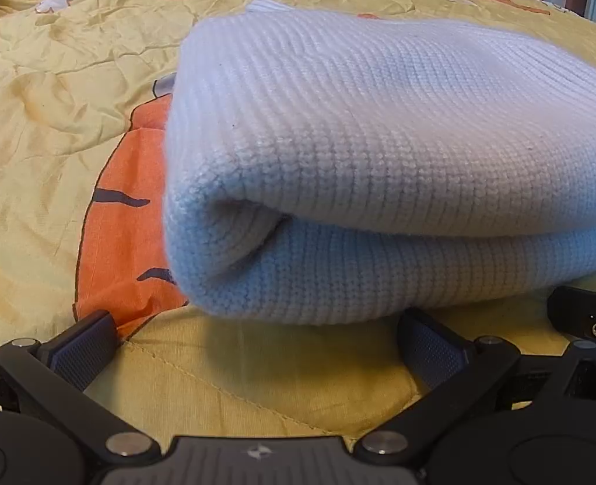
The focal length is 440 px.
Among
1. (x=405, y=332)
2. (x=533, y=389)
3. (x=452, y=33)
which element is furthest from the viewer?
(x=452, y=33)

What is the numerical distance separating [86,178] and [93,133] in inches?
1.83

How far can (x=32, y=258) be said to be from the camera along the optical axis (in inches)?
6.36

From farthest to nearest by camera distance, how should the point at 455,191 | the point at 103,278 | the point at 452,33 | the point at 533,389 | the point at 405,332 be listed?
the point at 452,33 → the point at 103,278 → the point at 405,332 → the point at 455,191 → the point at 533,389

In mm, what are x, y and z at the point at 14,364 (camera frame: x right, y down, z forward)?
(-60, 28, 77)

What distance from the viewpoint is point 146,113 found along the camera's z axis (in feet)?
0.826

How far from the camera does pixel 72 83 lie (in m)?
0.283

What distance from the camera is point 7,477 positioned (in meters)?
0.046

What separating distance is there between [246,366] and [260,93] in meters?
0.087

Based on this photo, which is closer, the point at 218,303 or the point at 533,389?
the point at 533,389

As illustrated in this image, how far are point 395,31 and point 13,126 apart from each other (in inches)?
9.37

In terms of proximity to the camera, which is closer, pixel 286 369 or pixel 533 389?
pixel 533 389

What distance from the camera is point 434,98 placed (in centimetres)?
14.6

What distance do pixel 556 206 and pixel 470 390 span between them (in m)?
0.081

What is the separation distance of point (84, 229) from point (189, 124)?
0.091 m

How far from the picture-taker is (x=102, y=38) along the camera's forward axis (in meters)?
0.363

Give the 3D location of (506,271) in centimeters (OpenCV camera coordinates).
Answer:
(7.1, 1.1, 13.6)

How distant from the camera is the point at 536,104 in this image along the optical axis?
151 millimetres

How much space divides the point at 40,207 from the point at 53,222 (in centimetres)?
1.5

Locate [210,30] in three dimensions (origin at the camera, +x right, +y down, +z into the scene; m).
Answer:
(-0.042, -0.105, 0.194)

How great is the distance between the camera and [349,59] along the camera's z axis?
15.5cm

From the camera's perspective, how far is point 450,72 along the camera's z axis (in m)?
0.164

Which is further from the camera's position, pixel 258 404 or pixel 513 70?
pixel 513 70
